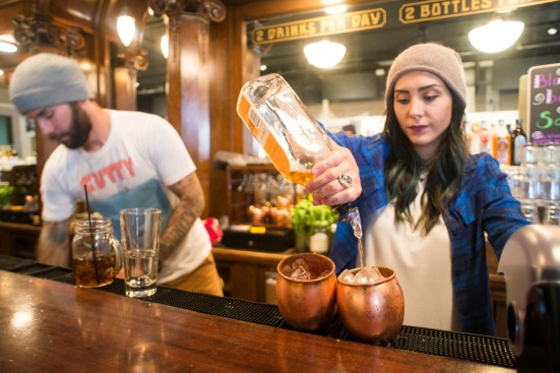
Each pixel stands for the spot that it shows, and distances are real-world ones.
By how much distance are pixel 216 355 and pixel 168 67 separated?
3.07 m

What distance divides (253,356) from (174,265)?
1320 millimetres

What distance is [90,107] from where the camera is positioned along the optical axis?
6.31 ft

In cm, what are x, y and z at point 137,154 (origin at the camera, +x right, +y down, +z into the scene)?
(-68, -15, 190)

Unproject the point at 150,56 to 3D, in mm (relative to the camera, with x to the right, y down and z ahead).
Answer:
(-2563, -2585, 7936)

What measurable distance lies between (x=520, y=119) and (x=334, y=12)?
1790mm

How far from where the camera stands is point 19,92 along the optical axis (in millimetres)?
1729

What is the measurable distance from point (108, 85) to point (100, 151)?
9.56 feet

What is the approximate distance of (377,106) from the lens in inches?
334

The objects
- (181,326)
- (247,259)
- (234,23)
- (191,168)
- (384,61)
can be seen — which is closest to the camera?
(181,326)

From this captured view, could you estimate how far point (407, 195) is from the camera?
4.57 ft

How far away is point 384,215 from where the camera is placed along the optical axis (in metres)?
1.43

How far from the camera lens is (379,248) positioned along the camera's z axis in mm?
1426

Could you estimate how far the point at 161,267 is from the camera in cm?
184

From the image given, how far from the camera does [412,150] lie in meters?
1.45

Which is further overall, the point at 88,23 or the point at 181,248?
the point at 88,23

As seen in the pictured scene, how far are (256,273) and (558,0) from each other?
2.93 metres

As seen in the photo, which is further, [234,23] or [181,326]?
[234,23]

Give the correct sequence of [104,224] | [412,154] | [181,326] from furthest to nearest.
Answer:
[412,154] > [104,224] > [181,326]

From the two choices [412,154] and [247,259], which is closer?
[412,154]

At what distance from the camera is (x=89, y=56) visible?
14.5 feet

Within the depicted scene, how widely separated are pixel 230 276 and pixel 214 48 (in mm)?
2130

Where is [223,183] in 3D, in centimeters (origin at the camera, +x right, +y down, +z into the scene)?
(-52, -3, 368)
